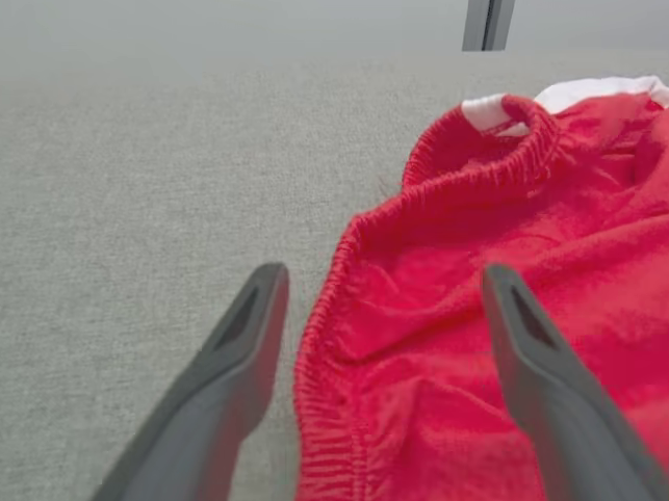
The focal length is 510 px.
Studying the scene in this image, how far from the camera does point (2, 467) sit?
0.518ft

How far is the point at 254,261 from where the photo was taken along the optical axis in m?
0.211

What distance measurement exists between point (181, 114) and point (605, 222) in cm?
24.2

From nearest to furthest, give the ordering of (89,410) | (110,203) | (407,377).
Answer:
(407,377) < (89,410) < (110,203)

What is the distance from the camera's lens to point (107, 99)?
339mm

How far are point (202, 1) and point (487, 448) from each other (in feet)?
2.137

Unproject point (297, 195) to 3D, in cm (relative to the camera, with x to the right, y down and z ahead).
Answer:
(-1.7, -2.5, 24.1)

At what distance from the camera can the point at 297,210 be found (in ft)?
0.765

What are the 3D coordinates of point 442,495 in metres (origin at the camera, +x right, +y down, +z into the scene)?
(0.028, 0.063, 0.127)

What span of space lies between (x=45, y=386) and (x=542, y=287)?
0.168 meters

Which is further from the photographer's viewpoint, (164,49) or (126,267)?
(164,49)

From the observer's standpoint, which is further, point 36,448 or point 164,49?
point 164,49

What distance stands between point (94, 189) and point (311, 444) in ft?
0.596

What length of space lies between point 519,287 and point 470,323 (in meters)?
0.071

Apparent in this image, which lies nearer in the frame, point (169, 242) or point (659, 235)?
point (659, 235)

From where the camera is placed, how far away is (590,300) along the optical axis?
16.4 cm

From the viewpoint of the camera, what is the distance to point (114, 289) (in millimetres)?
205

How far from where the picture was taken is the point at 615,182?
0.702ft

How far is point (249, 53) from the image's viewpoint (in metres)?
0.676

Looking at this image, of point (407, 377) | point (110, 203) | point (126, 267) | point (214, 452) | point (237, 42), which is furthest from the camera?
point (237, 42)

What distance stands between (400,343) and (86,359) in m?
0.107

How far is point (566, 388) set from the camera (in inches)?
2.74

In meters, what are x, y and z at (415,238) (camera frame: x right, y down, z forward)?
(0.029, -0.004, 0.177)
